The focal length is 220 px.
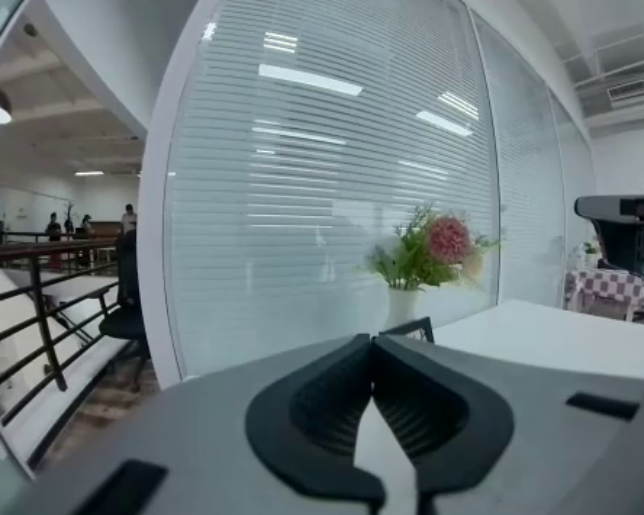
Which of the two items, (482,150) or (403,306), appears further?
(482,150)

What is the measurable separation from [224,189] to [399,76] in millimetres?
622

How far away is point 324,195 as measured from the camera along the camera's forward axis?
1.666ft

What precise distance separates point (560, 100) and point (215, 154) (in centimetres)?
290.2

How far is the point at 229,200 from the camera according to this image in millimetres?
447

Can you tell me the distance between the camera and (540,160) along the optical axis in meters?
0.825

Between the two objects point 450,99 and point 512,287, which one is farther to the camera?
point 512,287

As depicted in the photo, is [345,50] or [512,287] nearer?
[345,50]

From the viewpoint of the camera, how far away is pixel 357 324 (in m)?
0.561

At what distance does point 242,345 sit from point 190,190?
341mm

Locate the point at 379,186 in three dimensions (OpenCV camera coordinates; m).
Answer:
(0.148, -0.189, 0.547)

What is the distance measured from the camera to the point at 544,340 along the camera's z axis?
0.411 metres

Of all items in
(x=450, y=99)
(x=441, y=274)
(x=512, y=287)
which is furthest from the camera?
(x=512, y=287)

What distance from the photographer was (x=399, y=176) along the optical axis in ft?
1.841

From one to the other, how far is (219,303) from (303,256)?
20.7 centimetres

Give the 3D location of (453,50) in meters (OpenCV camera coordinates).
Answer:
(0.517, -0.894, 0.581)

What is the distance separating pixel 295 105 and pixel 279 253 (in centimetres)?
35.2

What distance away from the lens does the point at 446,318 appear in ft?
2.141

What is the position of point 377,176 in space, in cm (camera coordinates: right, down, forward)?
(14.3, -21.7, 54.2)

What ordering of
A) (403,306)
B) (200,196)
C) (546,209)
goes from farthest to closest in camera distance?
(546,209) > (200,196) > (403,306)

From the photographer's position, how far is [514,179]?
2.375 ft

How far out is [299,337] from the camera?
51.7 cm

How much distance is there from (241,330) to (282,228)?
23.8 cm
